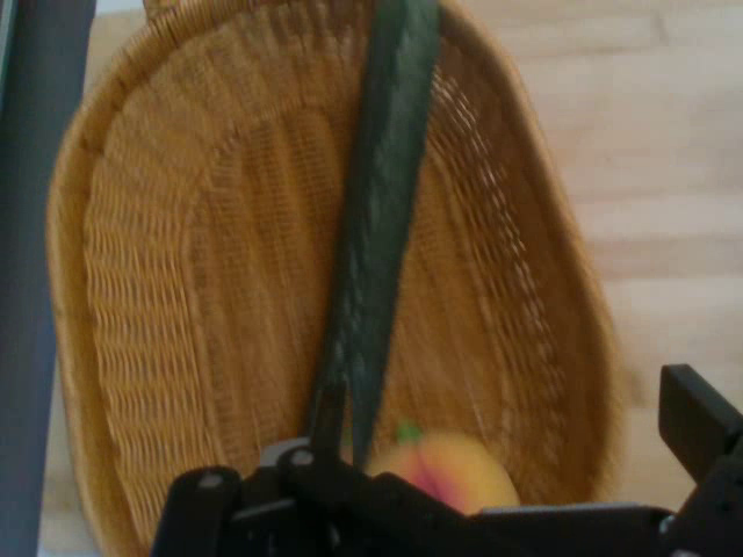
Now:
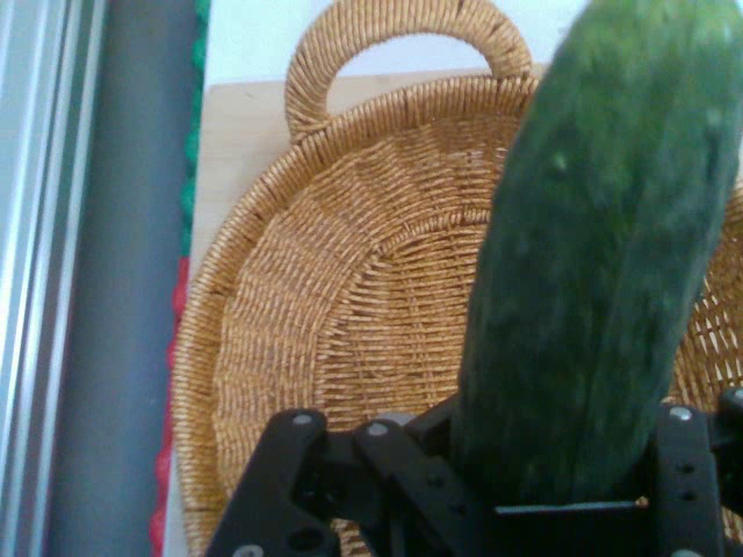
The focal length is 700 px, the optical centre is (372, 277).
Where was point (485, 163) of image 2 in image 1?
[316, 52]
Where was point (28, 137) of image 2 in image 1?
out of view
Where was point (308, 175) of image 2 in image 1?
[163, 52]
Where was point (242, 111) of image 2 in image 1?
[120, 30]
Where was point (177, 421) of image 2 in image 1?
[49, 243]
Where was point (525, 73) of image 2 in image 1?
out of view
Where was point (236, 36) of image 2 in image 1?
out of view
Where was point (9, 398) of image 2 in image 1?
out of view
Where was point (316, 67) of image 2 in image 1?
out of view
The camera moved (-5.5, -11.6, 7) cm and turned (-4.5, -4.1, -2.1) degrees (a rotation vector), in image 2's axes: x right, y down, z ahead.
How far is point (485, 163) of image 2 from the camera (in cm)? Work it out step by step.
Match in image 1: (316, 52)
Lens distortion: small
Corrected for the turn = (316, 52) rotated by (4.5, 4.1, 2.1) degrees = (375, -11)
Shift in y = -11 - 163 = -174 px
Pixels from centre = -11 - 277 = -288 px
Depth = (focal length * move down - pixels from centre * move ahead) / shift = (700 * (-11.6) - (-288) * 7) / (-174) = (-8120 - (-2016)) / (-174) = -6104 / (-174) = 35.1 cm
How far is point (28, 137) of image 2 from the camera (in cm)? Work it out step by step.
Match in image 1: out of view, so can't triangulate
Estimated depth ≈ 44.0 cm
